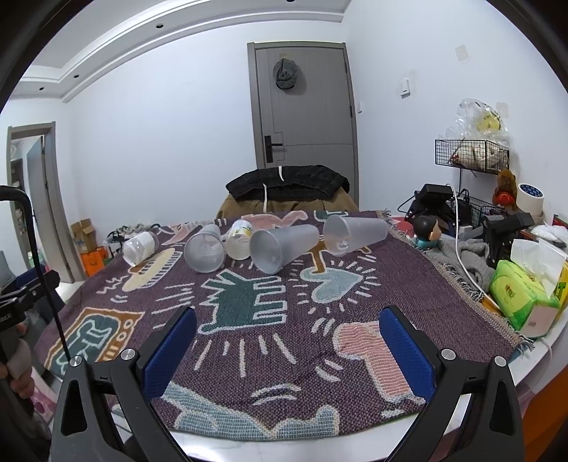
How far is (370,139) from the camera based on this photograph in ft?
4.71

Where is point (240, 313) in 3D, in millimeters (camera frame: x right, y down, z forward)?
(-68, 102, 306)

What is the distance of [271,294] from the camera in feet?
1.14

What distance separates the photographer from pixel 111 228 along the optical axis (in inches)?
71.67

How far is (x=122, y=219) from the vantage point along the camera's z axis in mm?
1799

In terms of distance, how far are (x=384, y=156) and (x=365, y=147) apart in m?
0.32

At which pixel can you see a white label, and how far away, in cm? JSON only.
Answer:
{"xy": [140, 248], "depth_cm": 47.1}

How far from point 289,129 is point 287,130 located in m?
0.01

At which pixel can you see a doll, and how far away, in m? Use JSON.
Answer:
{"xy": [427, 227], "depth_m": 0.393}

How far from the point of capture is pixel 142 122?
1.47 meters

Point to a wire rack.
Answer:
[472,152]

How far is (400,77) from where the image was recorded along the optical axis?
82.0 centimetres

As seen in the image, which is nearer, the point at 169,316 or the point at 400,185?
the point at 169,316

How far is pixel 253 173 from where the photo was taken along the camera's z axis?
34.45 inches

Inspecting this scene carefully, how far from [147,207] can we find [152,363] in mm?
2203

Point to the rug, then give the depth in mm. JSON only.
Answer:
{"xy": [248, 338], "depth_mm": 261}

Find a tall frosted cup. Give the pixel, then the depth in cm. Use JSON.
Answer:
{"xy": [206, 253], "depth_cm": 41.9}

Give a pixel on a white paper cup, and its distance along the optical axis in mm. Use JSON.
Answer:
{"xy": [240, 238], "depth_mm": 454}

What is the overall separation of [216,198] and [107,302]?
1.61m

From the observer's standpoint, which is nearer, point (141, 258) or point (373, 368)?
point (373, 368)

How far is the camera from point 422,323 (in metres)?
0.24

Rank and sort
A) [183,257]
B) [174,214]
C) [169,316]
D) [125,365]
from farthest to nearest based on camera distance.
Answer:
[174,214]
[183,257]
[169,316]
[125,365]

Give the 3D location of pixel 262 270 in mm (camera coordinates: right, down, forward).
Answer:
(-47, 50, 414)
